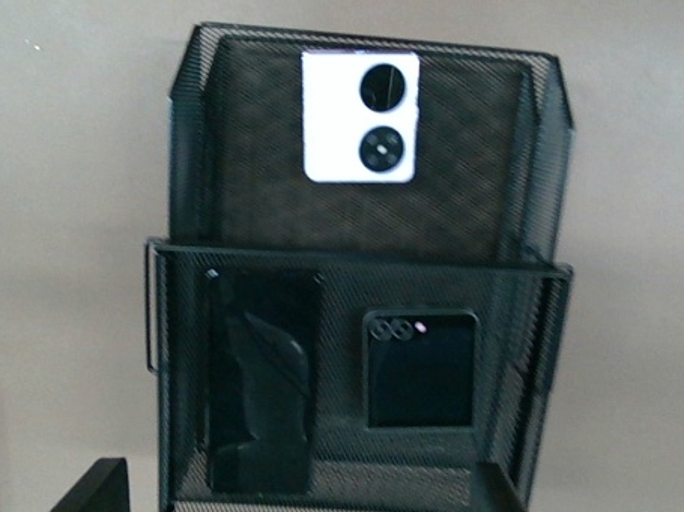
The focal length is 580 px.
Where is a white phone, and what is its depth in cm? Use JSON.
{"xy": [361, 117], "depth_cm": 38.4}
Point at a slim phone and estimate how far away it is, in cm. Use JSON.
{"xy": [263, 380], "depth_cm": 37.9}
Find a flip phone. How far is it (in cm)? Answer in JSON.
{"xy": [420, 370], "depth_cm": 36.8}
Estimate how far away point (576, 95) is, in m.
0.47
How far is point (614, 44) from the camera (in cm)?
45.5
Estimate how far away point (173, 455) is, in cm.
39.7
